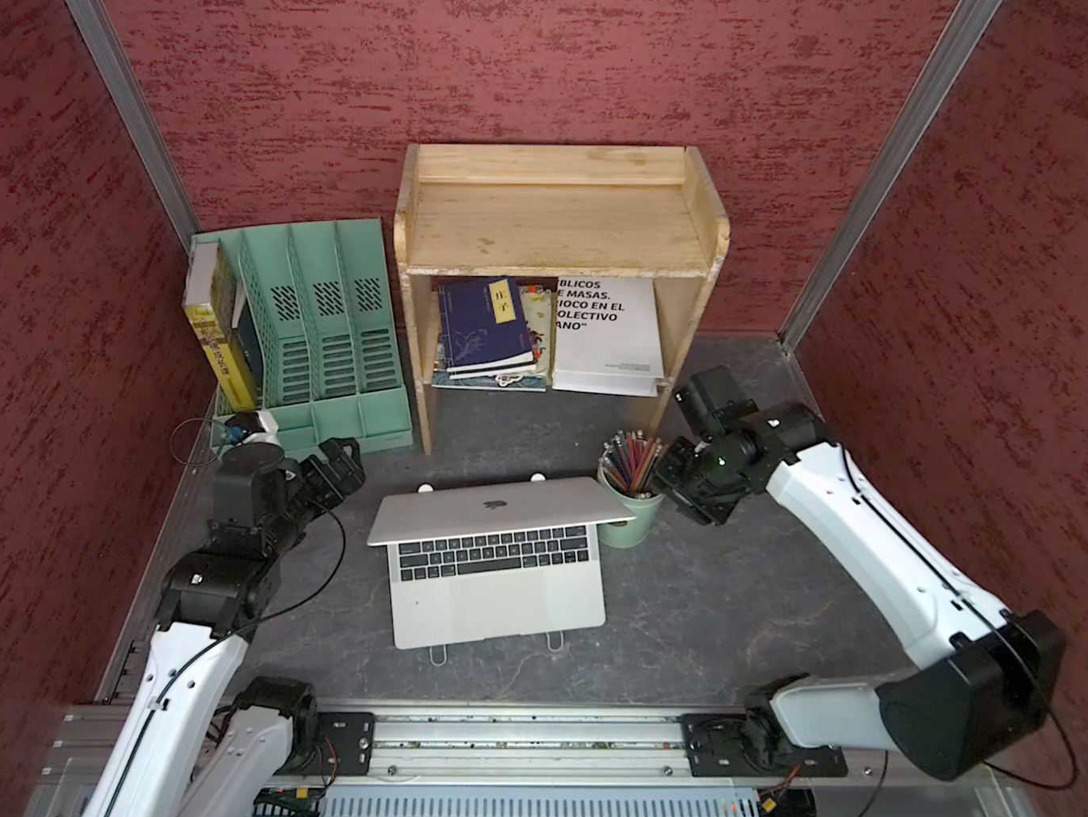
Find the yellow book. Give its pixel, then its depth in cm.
(209, 298), 90.9 cm
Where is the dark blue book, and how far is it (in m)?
(484, 324), 0.905 m
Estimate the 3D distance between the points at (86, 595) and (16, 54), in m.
0.695
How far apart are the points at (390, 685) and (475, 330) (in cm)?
52.5
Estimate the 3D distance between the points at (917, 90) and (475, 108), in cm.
66.6
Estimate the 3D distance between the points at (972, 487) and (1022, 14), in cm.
61.7
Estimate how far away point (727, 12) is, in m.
0.796
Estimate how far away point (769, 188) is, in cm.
100.3
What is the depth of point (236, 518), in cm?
52.7
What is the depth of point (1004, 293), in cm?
75.8
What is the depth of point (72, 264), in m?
0.779
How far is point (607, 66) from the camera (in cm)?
84.8
